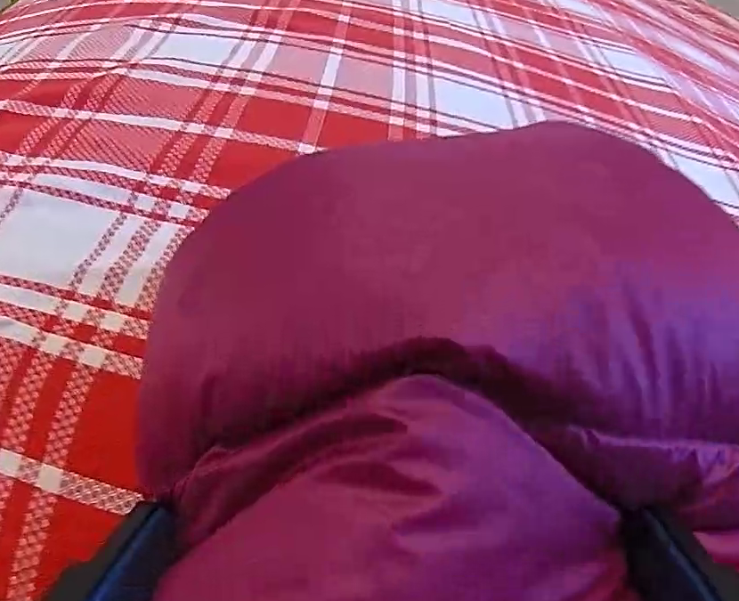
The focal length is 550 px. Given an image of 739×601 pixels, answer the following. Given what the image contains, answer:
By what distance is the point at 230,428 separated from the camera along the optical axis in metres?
0.096

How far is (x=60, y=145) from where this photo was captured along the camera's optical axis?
21.0cm

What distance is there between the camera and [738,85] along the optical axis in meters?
0.494

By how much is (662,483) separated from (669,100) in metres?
0.392

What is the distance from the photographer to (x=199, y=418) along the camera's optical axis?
98 mm

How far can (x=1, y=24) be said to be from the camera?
32.0 cm

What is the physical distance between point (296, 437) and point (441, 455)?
25mm

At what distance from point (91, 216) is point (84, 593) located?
0.147m

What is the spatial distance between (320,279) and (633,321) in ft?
0.186

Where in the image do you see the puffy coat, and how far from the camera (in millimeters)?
(475, 305), 89 millimeters

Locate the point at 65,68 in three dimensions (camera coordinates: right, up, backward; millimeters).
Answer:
(-175, 137, -260)

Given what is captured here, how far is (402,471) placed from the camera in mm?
81

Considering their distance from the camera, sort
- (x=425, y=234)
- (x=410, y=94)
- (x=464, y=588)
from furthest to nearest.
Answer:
(x=410, y=94)
(x=425, y=234)
(x=464, y=588)

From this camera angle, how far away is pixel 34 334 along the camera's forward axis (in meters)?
0.146

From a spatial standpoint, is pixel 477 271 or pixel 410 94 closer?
pixel 477 271

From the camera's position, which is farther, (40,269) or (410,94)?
(410,94)

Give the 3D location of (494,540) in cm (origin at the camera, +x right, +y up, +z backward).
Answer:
(2.0, -3.8, -7.9)

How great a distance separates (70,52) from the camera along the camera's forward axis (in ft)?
0.904
